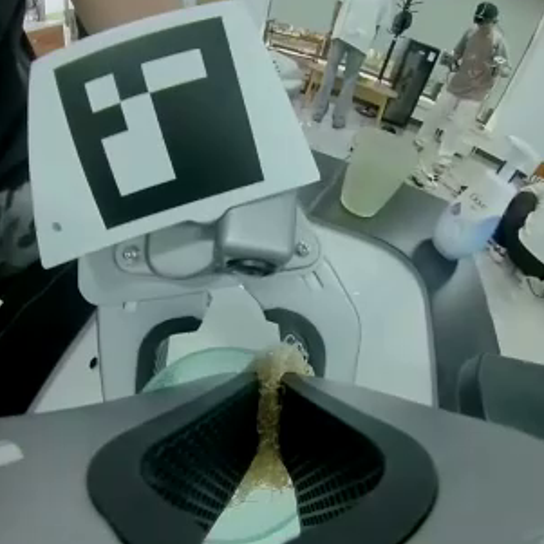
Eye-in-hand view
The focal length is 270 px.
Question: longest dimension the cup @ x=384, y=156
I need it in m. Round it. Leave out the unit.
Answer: 0.11

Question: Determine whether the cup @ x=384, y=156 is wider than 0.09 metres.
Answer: No

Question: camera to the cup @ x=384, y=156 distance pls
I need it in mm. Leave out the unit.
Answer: 302

